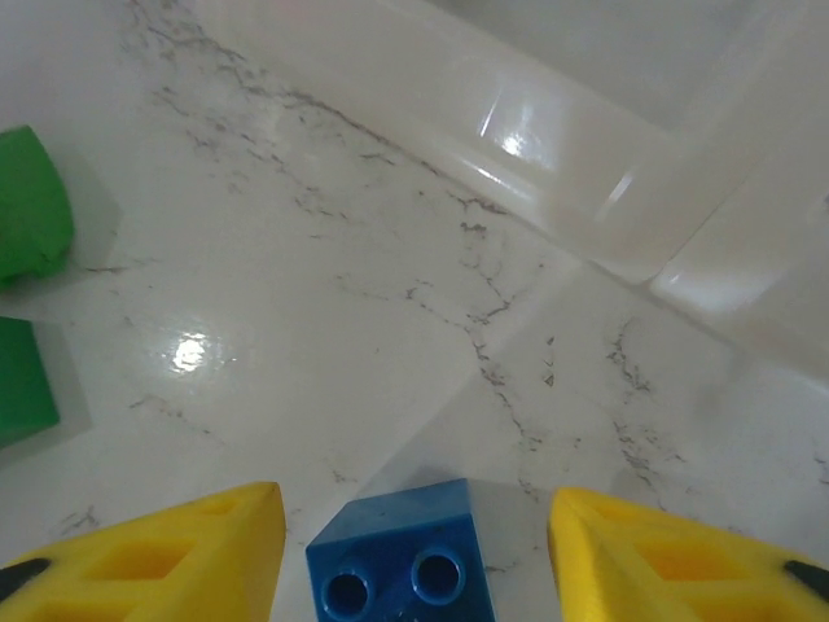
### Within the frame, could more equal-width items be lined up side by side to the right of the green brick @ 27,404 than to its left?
yes

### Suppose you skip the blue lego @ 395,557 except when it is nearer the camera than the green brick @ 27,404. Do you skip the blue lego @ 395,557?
no

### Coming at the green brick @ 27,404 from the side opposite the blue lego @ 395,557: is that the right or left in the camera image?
left

